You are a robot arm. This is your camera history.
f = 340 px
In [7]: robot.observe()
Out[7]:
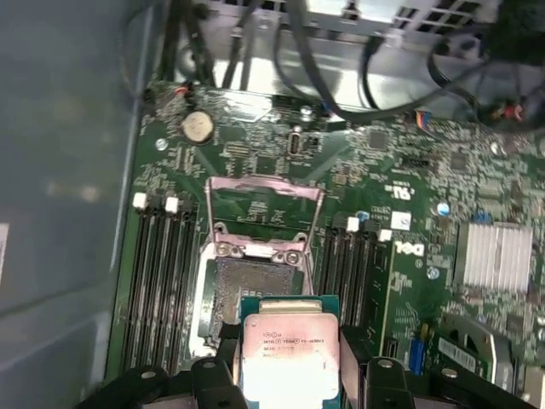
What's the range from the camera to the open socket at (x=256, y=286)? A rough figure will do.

~22cm

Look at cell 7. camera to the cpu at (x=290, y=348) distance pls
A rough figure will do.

~15cm

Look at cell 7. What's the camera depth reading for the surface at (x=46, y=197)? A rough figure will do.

~14cm

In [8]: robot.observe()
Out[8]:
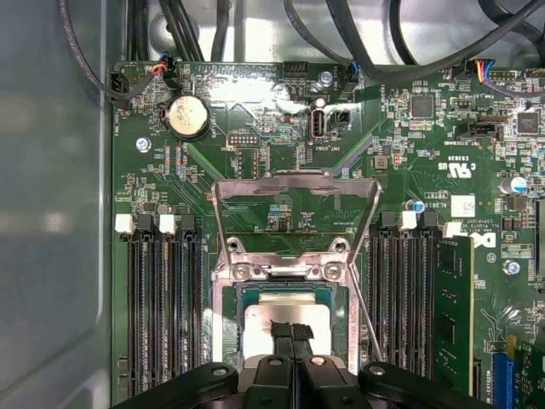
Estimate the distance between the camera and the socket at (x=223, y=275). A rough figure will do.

~17cm

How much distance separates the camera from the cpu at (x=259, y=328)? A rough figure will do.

~17cm

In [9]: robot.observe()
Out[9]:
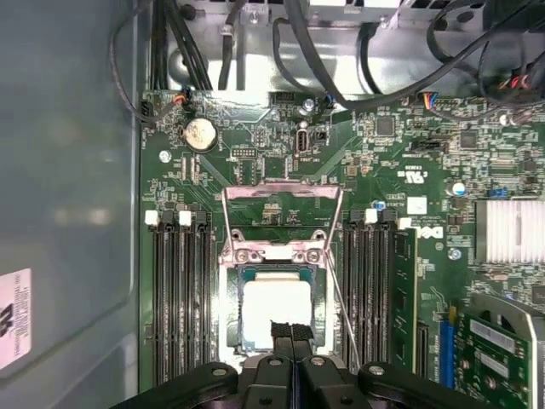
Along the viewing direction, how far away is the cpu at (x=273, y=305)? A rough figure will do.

~22cm

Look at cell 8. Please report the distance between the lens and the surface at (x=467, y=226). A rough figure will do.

~18cm

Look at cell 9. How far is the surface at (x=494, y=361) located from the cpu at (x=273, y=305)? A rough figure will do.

~13cm

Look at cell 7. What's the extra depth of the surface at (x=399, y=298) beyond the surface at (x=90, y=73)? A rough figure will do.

~7cm

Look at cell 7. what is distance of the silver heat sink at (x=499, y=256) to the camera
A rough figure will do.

~22cm

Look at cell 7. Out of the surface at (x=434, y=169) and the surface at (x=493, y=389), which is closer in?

the surface at (x=493, y=389)

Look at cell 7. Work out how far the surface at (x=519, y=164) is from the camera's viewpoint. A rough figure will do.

~23cm

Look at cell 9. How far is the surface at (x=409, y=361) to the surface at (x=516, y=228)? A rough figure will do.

~12cm

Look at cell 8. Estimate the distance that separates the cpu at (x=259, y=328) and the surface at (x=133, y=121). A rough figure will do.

~12cm

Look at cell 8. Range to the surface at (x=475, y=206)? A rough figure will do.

~18cm

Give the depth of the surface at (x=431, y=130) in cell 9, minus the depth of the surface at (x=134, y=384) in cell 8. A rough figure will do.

6cm

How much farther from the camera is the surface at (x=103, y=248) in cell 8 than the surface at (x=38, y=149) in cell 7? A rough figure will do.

3cm

